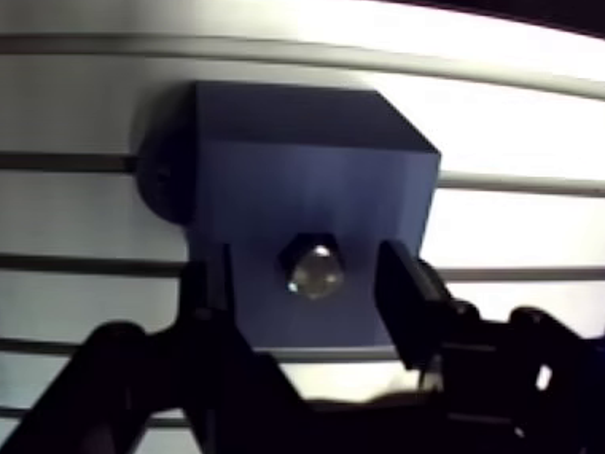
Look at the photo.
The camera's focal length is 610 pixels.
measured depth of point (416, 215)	194 mm
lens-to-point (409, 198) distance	191 mm
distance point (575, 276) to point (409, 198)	180 mm
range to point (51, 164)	240 mm
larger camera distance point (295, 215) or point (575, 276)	Point (575, 276)
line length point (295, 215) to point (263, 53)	82 mm
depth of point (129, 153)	242 mm
